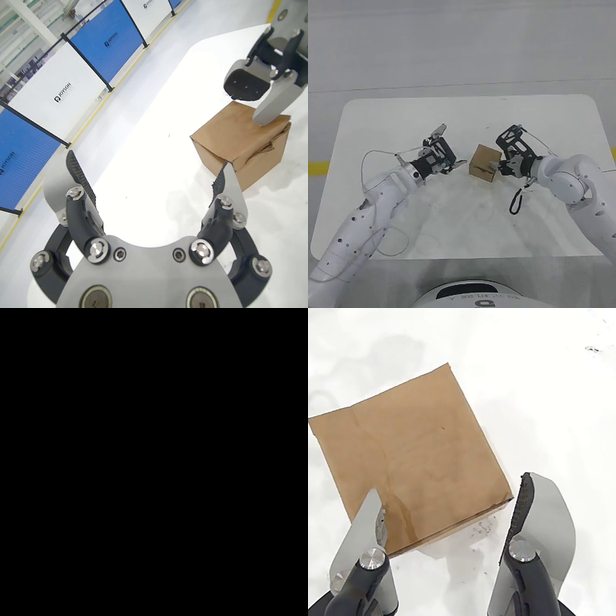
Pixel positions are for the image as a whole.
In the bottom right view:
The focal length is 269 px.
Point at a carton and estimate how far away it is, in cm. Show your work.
Pixel: (413, 459)
Endpoints: (339, 492), (483, 431)
Span in the image = sqrt((483 - 339)^2 + (492 - 431)^2) = 156 px
True span: about 7.4 cm
Distance = focal length * true span / span in the image = 269 * 7.4 / 156 = 12.8 cm
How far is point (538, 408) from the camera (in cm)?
21.1
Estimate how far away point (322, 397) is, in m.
0.253
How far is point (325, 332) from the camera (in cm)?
26.2
